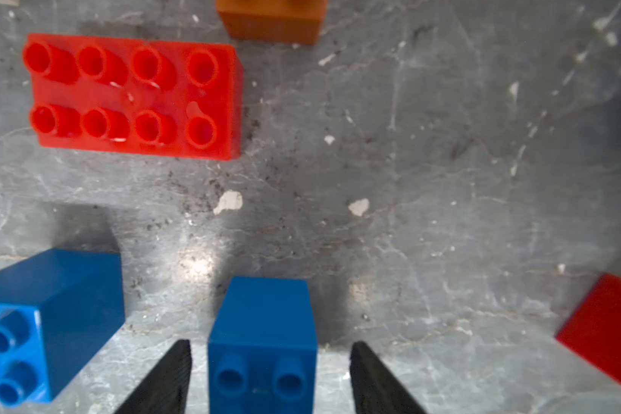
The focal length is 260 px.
Input: Which way should the camera turn, left or right, for the long red brick at (132,97) to leave the frame before whatever is at the centre of the current view does?
Output: right
Input: A tray lid slides in from the camera's right side. Which is hidden last: the long red brick at (132,97) or the brown brick at (272,11)?
Output: the long red brick
Input: Zoomed in at the top of this image and scrolling down, which of the blue square brick at (262,334) or the long red brick at (132,97) comes into view first?
Output: the long red brick
